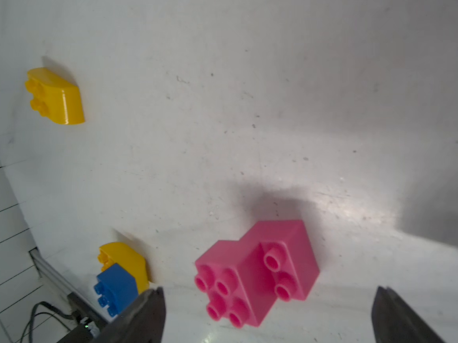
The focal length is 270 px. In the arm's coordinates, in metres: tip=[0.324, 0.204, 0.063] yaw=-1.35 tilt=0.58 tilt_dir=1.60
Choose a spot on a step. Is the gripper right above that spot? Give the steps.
Step: at (256, 270)
Where the gripper would land: (323, 230)
Error right in the image ≈ -0.022 m
Error up in the image ≈ -0.015 m
Image right, in the arm's axes = (cos(yaw), sin(yaw)) = (cos(-1.35), sin(-1.35)) = (0.219, -0.976)
Image up, in the arm's axes = (-sin(yaw), cos(yaw)) = (0.976, 0.219)
Move = error right * image right + error up * image up = -0.022 * (0.219, -0.976) + (-0.015) * (0.976, 0.219) = (-0.019, 0.018) m
Goal = tip + move = (0.324, 0.204) + (-0.019, 0.018) = (0.305, 0.222) m
Length of the move = sqrt((-0.019)^2 + 0.018^2) = 0.026 m
Lined up (within 0.02 m)? 0.026 >= 0.02, so no
